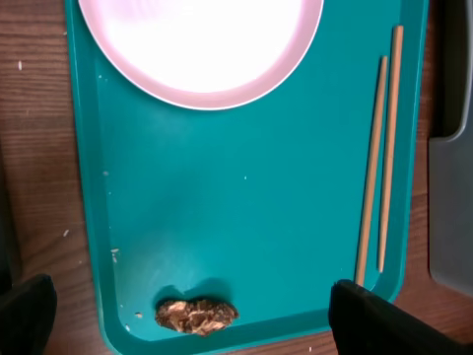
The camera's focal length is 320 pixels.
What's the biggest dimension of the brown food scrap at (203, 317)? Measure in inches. ~2.8 inches
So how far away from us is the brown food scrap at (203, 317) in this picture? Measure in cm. ~27.4 centimeters
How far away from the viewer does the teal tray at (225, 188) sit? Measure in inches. ~11.1 inches
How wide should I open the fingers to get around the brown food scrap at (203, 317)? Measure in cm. ~2.6 centimeters
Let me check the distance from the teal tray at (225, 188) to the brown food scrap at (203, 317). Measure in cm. ~11.2 centimeters
